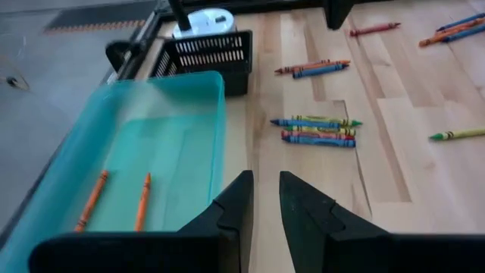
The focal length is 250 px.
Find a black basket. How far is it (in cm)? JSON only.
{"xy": [220, 53], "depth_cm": 43.2}
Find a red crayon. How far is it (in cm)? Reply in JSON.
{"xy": [386, 26], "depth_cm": 44.1}
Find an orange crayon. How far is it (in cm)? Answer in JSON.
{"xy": [103, 177], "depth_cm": 32.1}
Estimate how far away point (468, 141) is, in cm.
29.0
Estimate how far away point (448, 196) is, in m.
0.256
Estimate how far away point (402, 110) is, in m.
0.330
